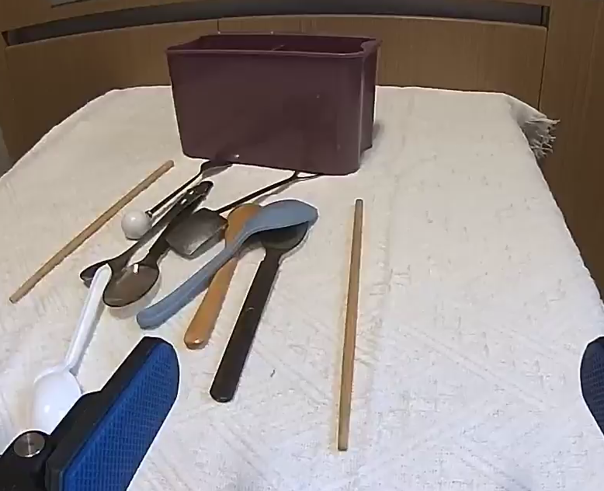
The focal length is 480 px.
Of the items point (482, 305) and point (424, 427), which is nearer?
point (424, 427)

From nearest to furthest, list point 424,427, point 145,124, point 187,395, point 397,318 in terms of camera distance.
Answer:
point 424,427
point 187,395
point 397,318
point 145,124

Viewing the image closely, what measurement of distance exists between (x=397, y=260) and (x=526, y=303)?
88 mm

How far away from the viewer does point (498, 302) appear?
10.38 inches

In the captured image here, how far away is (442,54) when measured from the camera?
0.556 m

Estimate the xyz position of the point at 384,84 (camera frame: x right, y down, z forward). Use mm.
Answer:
(106, -212, 599)

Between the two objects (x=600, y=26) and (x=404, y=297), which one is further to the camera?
(x=600, y=26)

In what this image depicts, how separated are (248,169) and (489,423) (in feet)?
0.985

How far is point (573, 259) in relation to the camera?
0.940ft

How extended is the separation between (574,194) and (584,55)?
0.214 m

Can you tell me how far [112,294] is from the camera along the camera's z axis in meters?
0.284

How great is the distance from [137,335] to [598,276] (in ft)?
2.405

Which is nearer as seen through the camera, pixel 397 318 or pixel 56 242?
pixel 397 318

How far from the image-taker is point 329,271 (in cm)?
30.2

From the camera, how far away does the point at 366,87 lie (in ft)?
1.231

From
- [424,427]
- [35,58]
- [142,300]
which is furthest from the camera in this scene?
[35,58]

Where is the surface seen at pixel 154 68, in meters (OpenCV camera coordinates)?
(-0.227, -0.255, 0.657)

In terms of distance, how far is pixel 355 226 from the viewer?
33.8 cm

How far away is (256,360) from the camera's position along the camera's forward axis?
24.7cm

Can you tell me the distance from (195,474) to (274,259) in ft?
0.495

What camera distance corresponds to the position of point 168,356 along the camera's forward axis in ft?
0.368

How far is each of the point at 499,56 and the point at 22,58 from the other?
775 mm

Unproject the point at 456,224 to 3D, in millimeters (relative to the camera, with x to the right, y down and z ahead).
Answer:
(111, -14, 331)
